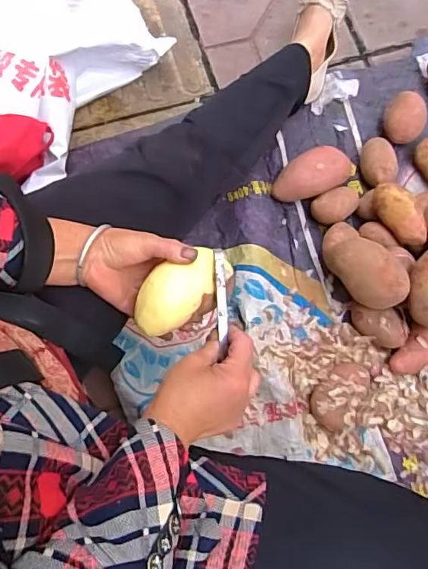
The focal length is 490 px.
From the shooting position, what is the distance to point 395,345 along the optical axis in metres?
0.768

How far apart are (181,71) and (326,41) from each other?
0.273m

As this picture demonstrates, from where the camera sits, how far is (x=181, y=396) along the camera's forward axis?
0.431 metres

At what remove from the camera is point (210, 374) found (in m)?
0.443

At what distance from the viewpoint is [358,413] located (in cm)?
76.5

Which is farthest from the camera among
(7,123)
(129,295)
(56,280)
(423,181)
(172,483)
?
(423,181)

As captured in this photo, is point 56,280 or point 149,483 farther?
point 56,280

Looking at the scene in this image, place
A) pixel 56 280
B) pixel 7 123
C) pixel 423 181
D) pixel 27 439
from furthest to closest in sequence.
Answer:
1. pixel 423 181
2. pixel 7 123
3. pixel 56 280
4. pixel 27 439

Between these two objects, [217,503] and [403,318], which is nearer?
[217,503]

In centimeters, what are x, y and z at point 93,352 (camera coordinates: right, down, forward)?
(-12.9, 7.2, 52.2)

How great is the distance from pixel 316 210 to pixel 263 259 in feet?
0.413

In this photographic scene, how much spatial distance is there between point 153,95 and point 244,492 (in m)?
0.731

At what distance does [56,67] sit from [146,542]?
27.53 inches

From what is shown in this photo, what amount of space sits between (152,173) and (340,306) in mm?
408

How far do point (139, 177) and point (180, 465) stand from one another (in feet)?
1.077

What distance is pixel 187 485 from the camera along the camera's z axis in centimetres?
42.6

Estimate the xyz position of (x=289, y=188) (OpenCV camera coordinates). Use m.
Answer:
(0.130, -0.166, 0.830)

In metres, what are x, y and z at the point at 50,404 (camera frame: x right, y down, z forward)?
(-0.129, 0.094, 0.385)

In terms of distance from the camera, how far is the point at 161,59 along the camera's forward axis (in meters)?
0.887

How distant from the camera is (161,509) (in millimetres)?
379

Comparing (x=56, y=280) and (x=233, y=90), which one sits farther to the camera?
(x=233, y=90)

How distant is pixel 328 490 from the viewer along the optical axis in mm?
453

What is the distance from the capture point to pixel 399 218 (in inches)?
30.35
